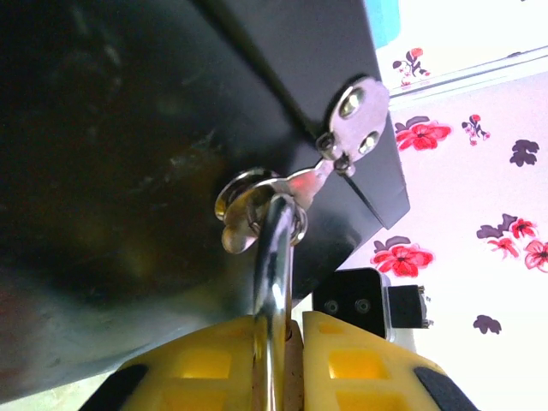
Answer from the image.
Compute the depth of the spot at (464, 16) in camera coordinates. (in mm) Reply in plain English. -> The spot at (464, 16) lies at roughly 584 mm from the camera.
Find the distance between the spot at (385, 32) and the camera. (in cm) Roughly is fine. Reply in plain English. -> The range from the camera to the spot at (385, 32) is 21 cm.
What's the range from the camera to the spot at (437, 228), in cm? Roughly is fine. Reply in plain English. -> In this image, the depth of the spot at (437, 228) is roughly 67 cm.
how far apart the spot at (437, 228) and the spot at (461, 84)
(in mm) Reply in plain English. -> The 3D distance between the spot at (437, 228) and the spot at (461, 84) comes to 315 mm.
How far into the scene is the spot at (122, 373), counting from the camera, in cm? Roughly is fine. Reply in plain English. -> The camera sees the spot at (122, 373) at a depth of 6 cm.
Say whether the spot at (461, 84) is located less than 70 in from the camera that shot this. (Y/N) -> Y
